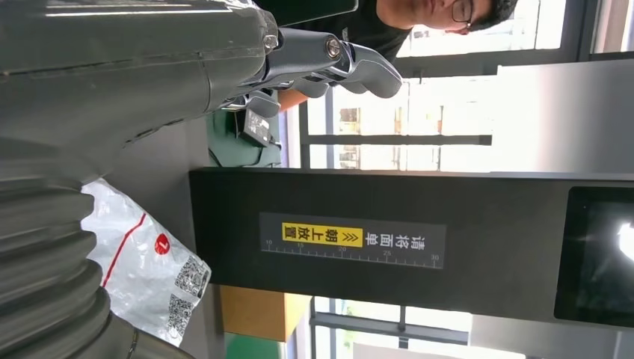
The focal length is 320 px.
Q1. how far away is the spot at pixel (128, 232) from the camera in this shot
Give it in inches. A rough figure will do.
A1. The camera is 10 in from the spot at pixel (128, 232).

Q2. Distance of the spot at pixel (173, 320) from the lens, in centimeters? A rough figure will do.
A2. Somewhere near 30 cm.

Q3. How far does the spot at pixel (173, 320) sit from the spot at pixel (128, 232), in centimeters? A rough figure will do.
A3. ~10 cm

